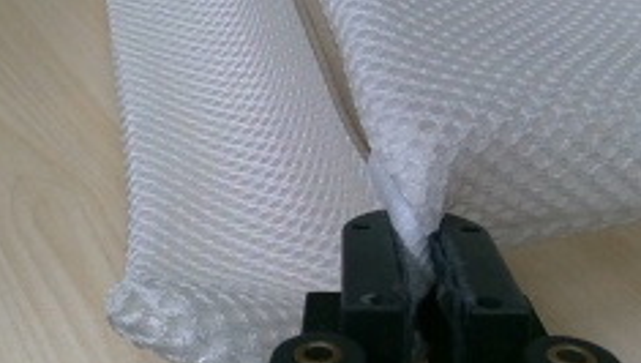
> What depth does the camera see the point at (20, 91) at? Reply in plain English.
The distance from the camera to the point at (20, 91) is 22.5 centimetres.
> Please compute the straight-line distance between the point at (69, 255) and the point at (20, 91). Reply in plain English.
Measured in 3D, the distance from the point at (69, 255) to the point at (20, 91) is 7.7 centimetres.
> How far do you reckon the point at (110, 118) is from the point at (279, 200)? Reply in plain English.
From the point at (110, 118) to the point at (279, 200) it is 8.4 centimetres.
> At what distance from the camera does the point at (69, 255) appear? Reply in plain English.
The point at (69, 255) sits 18.3 centimetres from the camera.
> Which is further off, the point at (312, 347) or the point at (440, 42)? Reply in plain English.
Out of the point at (312, 347) and the point at (440, 42), the one further from the camera is the point at (440, 42).
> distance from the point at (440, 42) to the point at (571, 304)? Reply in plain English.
The straight-line distance between the point at (440, 42) and the point at (571, 304) is 7.5 centimetres.
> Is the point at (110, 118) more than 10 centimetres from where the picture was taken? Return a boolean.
True
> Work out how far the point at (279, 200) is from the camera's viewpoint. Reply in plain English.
Relative to the camera, the point at (279, 200) sits at a depth of 16.1 centimetres.
